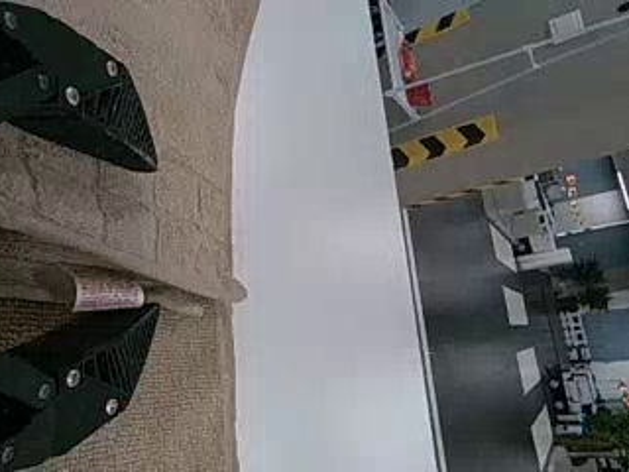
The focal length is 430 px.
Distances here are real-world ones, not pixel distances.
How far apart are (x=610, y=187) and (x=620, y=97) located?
35.883ft

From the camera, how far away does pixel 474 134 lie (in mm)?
2034

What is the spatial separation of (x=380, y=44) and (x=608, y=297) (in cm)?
1254.6

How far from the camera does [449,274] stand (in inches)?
160.04

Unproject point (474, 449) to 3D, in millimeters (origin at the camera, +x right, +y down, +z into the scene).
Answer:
(1335, 1782, 3557)

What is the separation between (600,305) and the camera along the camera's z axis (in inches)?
467.67

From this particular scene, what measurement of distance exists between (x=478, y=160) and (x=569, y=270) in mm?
11967

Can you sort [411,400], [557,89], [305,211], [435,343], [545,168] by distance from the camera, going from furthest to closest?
[435,343]
[545,168]
[557,89]
[411,400]
[305,211]

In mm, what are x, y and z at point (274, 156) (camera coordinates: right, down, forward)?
(-32, -63, 336)

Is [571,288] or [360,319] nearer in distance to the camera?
[360,319]

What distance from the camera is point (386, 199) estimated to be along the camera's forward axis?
1.661ft

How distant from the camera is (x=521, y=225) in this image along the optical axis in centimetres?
800.0

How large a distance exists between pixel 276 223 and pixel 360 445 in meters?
0.20

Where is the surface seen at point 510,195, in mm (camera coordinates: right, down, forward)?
(3169, -654, 6926)

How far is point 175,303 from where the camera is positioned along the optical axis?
0.23 m

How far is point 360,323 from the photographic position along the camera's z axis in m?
0.39

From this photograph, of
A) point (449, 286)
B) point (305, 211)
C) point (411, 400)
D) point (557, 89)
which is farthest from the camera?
point (449, 286)

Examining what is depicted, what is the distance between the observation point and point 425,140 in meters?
2.14

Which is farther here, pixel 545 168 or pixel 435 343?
pixel 435 343

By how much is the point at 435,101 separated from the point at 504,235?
6095 mm

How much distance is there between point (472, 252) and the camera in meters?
5.06

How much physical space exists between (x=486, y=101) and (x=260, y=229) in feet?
6.54

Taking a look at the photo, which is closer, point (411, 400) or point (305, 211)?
point (305, 211)
